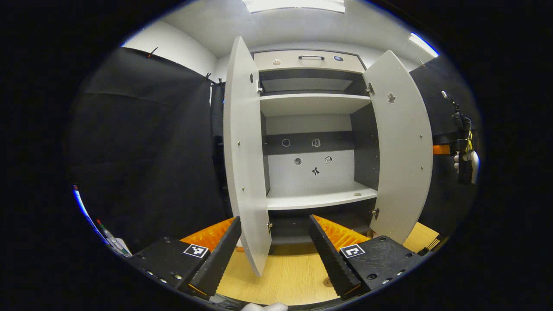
(1) Measure the straight-line distance from the surface at column 395, row 152 to the surface at column 201, row 138.
Solution: Around 115 centimeters, point to point.
(2) Which one is farther, camera-wise: the surface at column 395, row 152 or the surface at column 366, row 154?
Solution: The surface at column 366, row 154 is the farther one.
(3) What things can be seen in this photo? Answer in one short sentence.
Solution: There is an open cabinet with shelves and a drawer, two gripper jaws with orange parts, a wooden surface, dark curtains and ceiling lights.
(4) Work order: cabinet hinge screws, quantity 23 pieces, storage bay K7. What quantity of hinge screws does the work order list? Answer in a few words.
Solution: 23 pieces
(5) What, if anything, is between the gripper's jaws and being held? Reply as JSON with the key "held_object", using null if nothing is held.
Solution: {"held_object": null}
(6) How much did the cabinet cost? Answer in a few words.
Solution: Can't tell from the photo.
(7) At what distance from the camera does the cabinet at column 309, row 129 appear?
Solution: The camera is 71 centimeters from the cabinet at column 309, row 129.
(8) Let me know the depth of the surface at column 201, row 138.
Solution: About 94 centimeters from the camera.
